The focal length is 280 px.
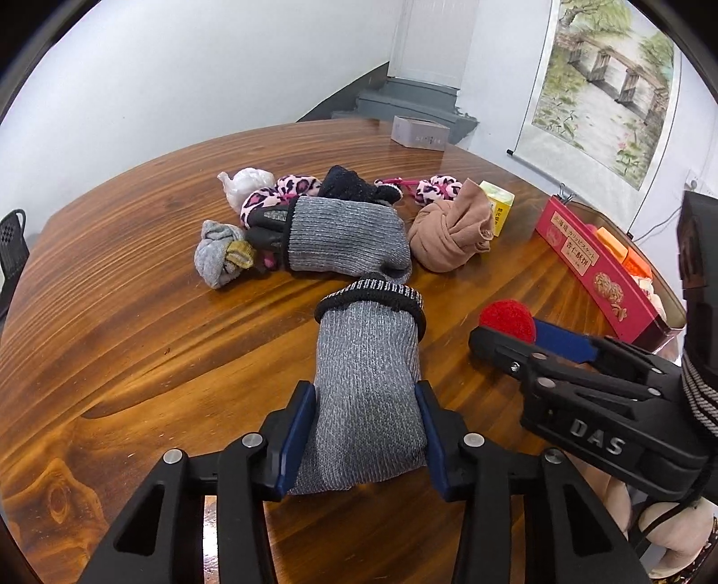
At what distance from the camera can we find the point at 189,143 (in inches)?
46.88

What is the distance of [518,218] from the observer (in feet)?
1.109

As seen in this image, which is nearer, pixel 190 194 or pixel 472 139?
pixel 190 194

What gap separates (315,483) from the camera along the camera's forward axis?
9.2 cm

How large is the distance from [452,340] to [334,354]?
0.095 meters

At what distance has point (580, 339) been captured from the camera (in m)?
0.135

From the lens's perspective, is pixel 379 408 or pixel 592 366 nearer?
pixel 379 408

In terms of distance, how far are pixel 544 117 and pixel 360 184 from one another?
4.653ft

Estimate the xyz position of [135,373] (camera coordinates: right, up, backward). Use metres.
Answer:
(-0.148, -0.037, -0.131)

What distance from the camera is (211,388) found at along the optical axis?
0.137 m

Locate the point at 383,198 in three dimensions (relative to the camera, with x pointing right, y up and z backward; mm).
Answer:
(19, 111, -245)

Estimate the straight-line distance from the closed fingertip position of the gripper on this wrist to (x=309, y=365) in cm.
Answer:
4.1

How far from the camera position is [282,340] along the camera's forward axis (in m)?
0.165

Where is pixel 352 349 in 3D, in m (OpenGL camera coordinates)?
(-0.004, -0.014, -0.115)

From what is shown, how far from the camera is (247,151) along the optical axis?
407 mm

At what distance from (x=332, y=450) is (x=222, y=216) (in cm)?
26.3

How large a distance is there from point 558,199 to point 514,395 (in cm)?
31.1

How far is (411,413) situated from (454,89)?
192.9 cm

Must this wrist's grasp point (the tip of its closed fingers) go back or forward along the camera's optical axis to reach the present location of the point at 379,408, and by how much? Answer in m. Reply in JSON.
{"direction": "back", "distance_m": 0.034}

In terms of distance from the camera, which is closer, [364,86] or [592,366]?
[592,366]

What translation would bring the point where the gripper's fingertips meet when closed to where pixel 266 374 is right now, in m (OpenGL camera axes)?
(-0.055, 0.002, -0.018)

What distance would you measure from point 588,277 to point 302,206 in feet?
1.037

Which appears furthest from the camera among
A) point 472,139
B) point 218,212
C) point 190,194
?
point 472,139

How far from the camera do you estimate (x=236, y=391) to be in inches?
5.46

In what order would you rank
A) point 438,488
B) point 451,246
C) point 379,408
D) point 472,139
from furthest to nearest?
point 472,139 > point 451,246 > point 379,408 > point 438,488

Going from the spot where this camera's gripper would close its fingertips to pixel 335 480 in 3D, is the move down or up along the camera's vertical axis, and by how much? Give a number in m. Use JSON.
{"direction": "down", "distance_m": 0.026}

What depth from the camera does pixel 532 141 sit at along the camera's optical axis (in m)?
1.011
